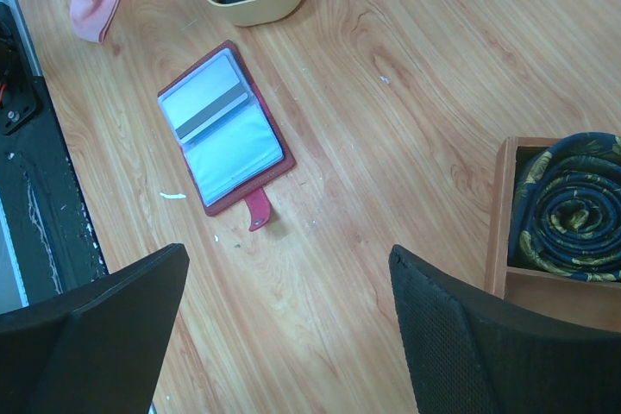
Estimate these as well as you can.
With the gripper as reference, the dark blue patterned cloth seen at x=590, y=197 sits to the right.
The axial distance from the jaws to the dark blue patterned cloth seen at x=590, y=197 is 74 millimeters.
